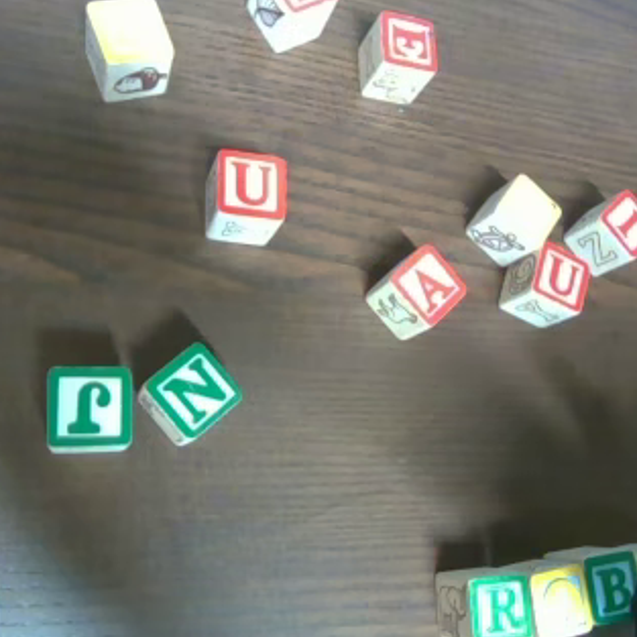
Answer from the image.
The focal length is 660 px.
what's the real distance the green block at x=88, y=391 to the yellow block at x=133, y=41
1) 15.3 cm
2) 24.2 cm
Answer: 1)
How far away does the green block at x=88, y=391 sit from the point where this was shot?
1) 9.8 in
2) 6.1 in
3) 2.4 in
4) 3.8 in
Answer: 1)
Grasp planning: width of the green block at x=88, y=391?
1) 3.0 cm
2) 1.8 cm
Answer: 1)
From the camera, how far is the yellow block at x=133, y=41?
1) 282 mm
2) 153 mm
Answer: 1)
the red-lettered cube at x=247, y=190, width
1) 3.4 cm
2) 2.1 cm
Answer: 1)
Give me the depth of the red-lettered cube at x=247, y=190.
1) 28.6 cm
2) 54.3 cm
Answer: 1)
